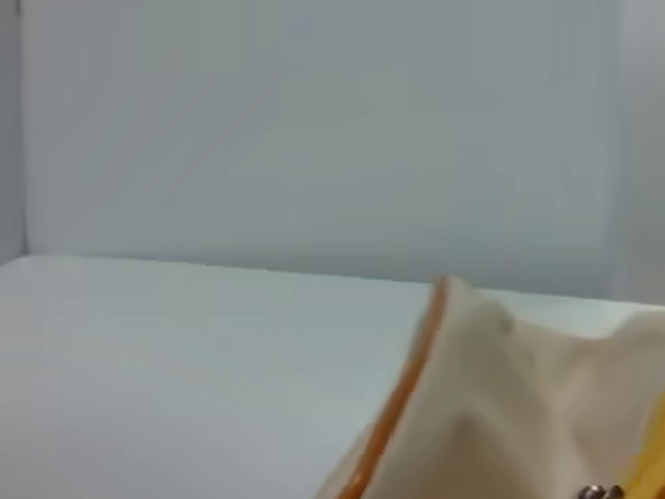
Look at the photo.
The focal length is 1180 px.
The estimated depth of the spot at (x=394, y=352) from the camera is 64 centimetres.
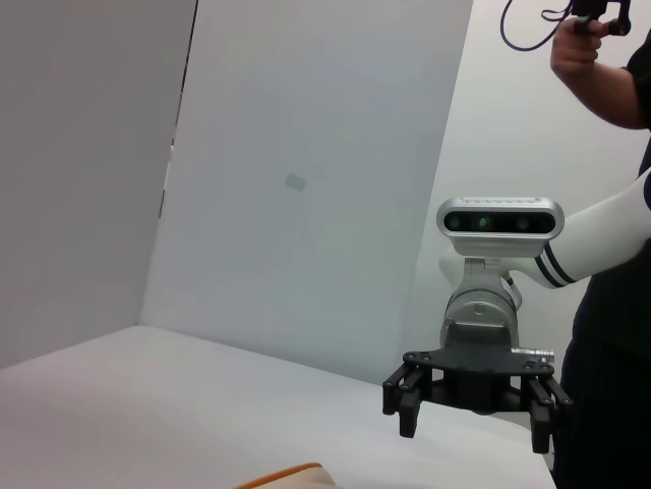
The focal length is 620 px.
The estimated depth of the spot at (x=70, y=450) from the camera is 52 centimetres.
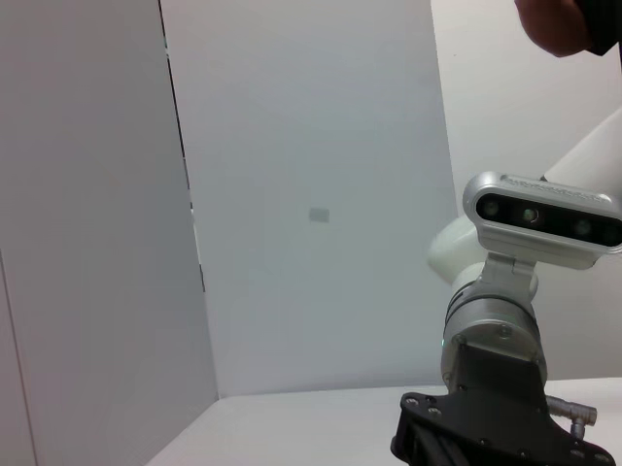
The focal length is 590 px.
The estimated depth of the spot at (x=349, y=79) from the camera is 88 centimetres.
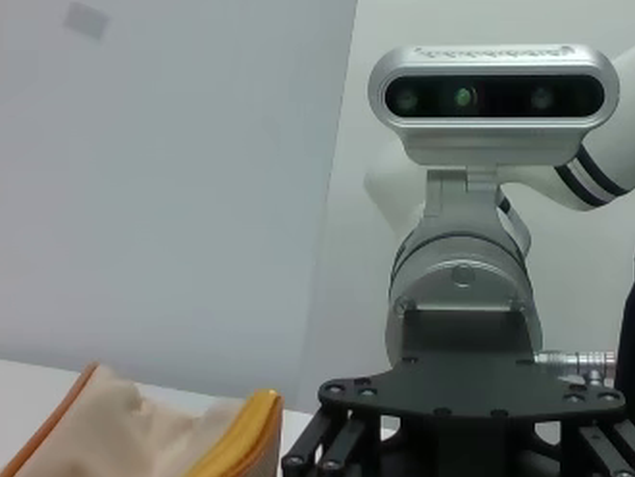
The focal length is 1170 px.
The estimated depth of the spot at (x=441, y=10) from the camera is 190 centimetres.
